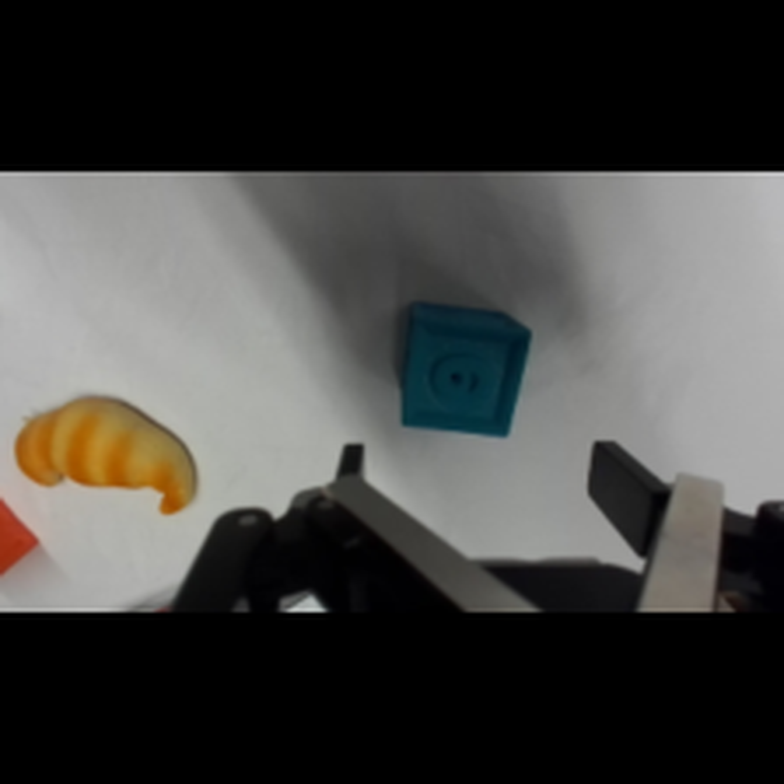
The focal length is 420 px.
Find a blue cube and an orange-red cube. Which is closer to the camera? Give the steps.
Blue cube: at (463, 369), depth ≈ 19.4 cm
Orange-red cube: at (12, 537), depth ≈ 28.5 cm
Compare the depths: 19.4 < 28.5
Closer: blue cube
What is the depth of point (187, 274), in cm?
23.7
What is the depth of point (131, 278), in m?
0.24
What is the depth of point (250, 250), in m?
0.23
